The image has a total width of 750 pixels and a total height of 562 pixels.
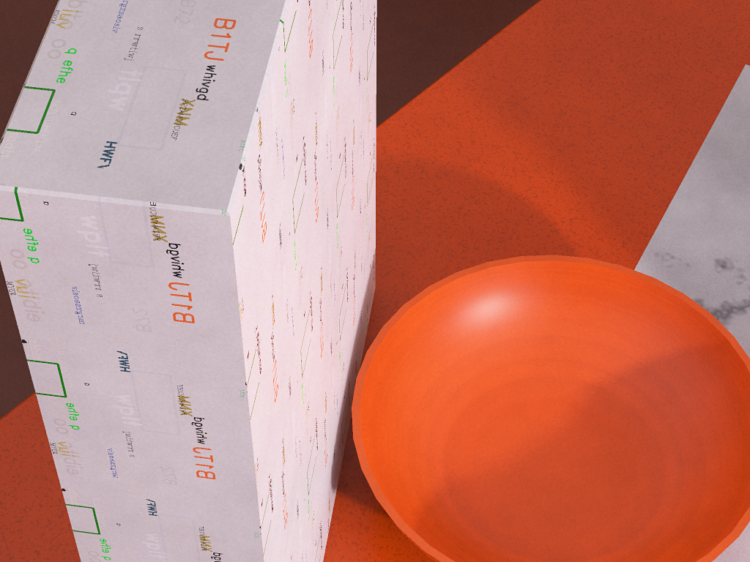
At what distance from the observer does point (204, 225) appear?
1.138 feet

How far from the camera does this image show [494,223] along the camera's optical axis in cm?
72.3

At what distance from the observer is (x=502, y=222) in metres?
0.723

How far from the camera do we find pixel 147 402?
0.401 m

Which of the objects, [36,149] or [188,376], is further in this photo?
[188,376]

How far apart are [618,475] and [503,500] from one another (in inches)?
1.85

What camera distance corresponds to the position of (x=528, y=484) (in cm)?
63.0

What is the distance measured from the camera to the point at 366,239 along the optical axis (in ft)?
2.088

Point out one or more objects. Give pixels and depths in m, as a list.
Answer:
- bowl (557, 418): 0.650 m

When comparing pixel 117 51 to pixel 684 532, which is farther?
pixel 684 532

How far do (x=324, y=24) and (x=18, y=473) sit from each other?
26.8 centimetres

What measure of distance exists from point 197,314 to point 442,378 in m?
0.291

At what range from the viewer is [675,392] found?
64.7 centimetres

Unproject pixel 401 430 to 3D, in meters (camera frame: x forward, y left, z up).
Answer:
(0.632, -0.010, -0.058)

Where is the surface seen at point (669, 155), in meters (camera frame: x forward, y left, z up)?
(0.750, -0.136, 0.058)

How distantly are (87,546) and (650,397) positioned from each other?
27.2 centimetres

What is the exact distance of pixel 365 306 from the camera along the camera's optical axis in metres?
0.665

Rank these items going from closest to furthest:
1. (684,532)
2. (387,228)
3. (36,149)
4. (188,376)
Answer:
(36,149) < (188,376) < (684,532) < (387,228)
